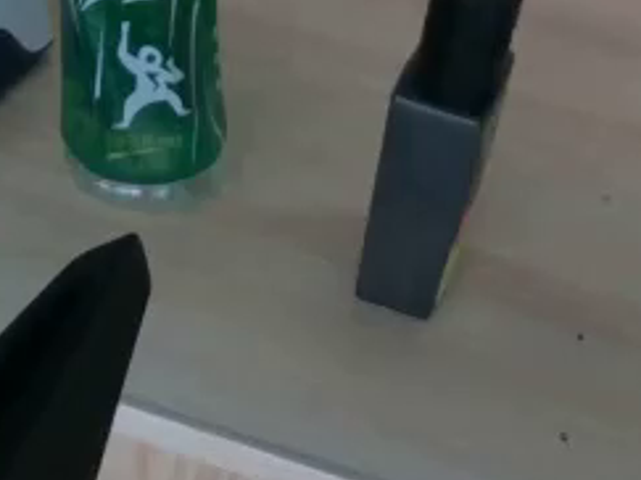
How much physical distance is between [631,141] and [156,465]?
1.021ft

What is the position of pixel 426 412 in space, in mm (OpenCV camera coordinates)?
(42, 68, 333)

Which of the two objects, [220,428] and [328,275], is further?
[328,275]

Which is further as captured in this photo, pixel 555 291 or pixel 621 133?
pixel 621 133

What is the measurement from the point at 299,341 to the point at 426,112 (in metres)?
0.111

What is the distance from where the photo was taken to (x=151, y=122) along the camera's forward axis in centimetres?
36.2

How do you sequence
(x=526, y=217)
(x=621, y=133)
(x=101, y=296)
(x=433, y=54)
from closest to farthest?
(x=101, y=296) < (x=433, y=54) < (x=526, y=217) < (x=621, y=133)

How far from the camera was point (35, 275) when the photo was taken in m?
0.367

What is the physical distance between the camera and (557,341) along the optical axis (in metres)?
0.365

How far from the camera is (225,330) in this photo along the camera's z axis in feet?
1.161

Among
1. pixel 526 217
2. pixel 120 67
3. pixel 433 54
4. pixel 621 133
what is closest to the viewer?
pixel 433 54

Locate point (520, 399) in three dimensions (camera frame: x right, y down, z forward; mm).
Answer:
(81, 65, 341)

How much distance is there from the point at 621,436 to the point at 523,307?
0.240 ft

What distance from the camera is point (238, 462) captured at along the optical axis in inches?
12.79

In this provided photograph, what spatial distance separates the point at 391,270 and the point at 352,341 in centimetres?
3.4

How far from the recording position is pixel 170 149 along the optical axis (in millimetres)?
372

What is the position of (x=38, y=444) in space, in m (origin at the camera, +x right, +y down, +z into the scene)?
(-0.028, 0.020, 0.089)

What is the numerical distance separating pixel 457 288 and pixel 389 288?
1.59 inches

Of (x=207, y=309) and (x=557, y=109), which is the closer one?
(x=207, y=309)

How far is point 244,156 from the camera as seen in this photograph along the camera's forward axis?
43.4 centimetres

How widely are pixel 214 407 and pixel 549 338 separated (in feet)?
0.476

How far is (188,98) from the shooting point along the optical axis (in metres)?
0.363

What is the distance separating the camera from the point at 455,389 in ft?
1.120
